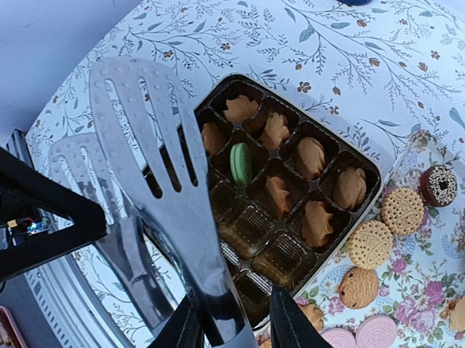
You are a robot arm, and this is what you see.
How far should I advance the hand so its fingertips are level with the floral tray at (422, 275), in cm?
Answer: 6.2
What is the projected distance from the fingertips to the brown cookie at (359, 288) along the approach direction, in cm?
Answer: 7.0
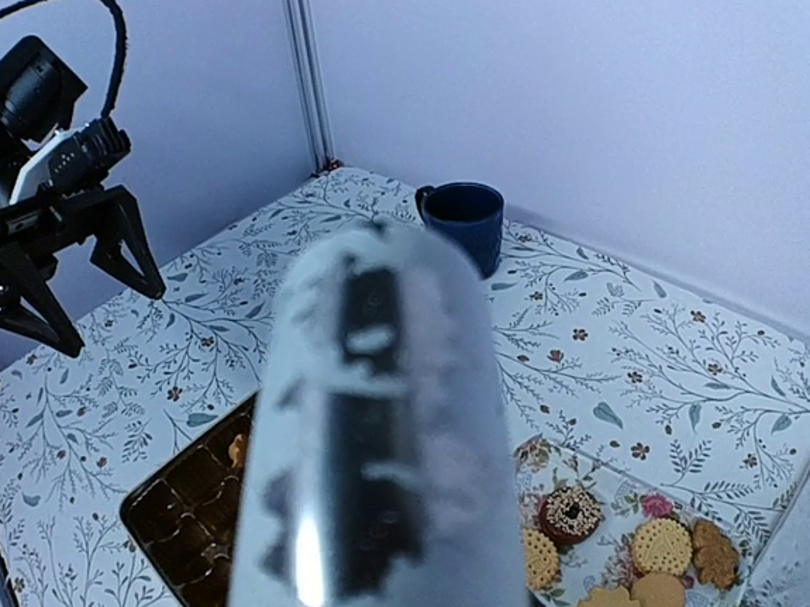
How far should I advance the hand so its fingertips are level with the floral tray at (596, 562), in cm?
Answer: 9.5
